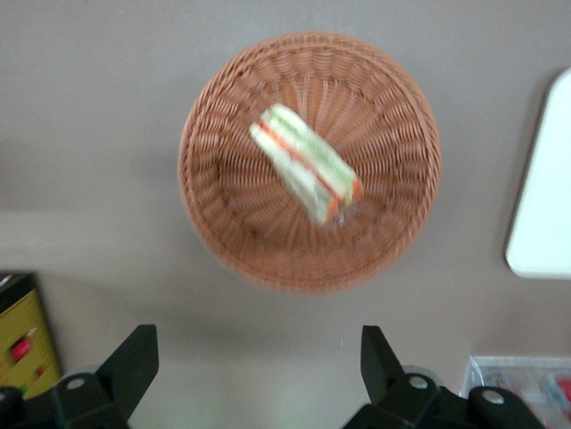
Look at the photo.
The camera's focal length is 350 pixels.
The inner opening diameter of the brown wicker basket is 0.27 m.
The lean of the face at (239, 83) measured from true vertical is 29°.
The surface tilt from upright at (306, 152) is 39°.
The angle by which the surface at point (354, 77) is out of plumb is 33°.
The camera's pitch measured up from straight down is 19°.
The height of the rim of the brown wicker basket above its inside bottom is 0.04 m.
